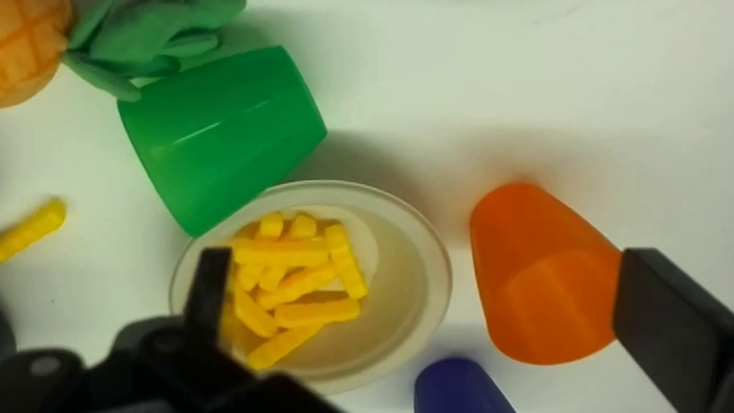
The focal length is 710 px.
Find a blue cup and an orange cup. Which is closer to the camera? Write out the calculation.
Blue cup: pixel (463, 396), depth ~ 44.0 cm
Orange cup: pixel (541, 280), depth ~ 37.2 cm
Compare the depths: 37.2 < 44.0
Closer: orange cup
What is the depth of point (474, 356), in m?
0.484
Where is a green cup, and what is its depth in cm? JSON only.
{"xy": [226, 134], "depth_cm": 31.3}
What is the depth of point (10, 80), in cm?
27.6
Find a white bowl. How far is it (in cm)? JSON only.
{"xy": [404, 283], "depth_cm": 41.4}
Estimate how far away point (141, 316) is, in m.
0.445
